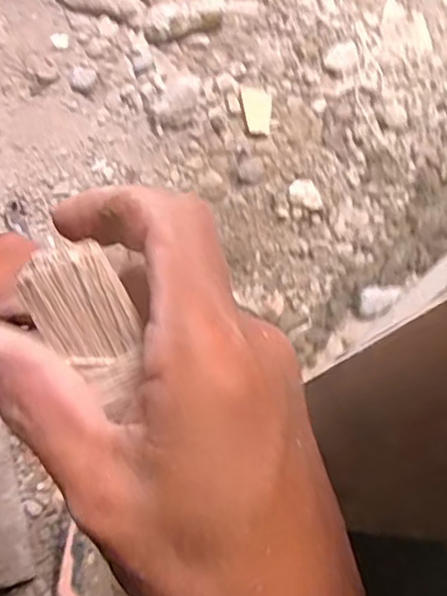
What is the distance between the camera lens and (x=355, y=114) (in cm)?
87.9

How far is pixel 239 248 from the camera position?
0.805 meters

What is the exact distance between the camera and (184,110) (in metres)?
0.851

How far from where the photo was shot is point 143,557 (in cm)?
15.8

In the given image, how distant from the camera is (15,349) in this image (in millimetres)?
173

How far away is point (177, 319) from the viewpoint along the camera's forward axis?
0.517ft

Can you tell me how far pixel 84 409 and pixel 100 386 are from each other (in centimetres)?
1.3

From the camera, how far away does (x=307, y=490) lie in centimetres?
17.1

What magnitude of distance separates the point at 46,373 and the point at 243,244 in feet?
2.121

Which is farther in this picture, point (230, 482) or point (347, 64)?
point (347, 64)

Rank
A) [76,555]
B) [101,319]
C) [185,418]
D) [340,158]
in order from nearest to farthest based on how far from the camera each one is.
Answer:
1. [185,418]
2. [101,319]
3. [76,555]
4. [340,158]

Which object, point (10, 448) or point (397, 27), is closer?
point (10, 448)

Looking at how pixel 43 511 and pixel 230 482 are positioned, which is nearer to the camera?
pixel 230 482

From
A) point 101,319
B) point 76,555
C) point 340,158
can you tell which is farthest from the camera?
point 340,158

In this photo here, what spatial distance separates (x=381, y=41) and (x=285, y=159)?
0.235 meters

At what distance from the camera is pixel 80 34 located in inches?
35.25

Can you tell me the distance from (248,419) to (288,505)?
26 millimetres

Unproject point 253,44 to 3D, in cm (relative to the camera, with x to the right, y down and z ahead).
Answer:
(4.0, -37.1, 94.3)

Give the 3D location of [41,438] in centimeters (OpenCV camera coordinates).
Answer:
(-4.9, 3.8, 16.7)

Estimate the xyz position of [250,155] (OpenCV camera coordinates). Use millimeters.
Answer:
(32, -187, 848)

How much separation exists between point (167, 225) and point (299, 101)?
77.6cm

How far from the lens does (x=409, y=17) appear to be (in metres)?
0.944

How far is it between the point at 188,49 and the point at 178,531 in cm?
84.7
